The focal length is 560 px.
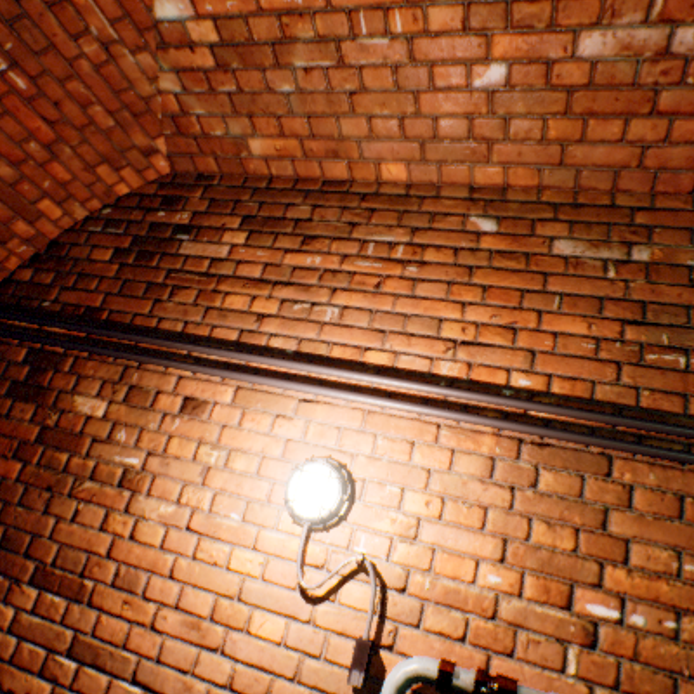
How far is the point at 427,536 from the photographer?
205cm

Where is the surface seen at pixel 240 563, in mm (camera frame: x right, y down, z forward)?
(-410, 835, 2202)

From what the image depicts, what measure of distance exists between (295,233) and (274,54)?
2.66ft

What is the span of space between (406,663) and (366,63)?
2.28 metres

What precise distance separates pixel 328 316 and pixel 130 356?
98cm

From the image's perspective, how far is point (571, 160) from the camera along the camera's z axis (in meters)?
2.35

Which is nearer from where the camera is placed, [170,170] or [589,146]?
[589,146]

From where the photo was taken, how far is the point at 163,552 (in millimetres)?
2304

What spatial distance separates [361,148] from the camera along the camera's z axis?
2.66m

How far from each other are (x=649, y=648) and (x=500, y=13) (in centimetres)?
221

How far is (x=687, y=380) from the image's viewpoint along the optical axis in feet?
6.62

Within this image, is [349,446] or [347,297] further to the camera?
[347,297]

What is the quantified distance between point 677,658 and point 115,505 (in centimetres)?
217

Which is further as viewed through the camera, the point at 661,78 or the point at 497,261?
the point at 497,261

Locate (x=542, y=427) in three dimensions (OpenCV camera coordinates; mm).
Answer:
(729, 296, 2050)

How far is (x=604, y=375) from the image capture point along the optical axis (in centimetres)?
211

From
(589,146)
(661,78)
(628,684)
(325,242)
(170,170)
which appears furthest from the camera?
(170,170)

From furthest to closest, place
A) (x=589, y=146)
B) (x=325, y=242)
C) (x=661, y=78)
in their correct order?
(x=325, y=242)
(x=589, y=146)
(x=661, y=78)

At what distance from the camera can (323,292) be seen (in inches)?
103

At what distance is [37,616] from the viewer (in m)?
2.34

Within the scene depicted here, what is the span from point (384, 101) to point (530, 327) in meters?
1.18

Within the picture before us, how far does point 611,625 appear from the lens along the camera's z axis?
1.79m

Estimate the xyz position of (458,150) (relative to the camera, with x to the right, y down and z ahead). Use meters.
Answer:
(0.52, -0.90, 2.49)
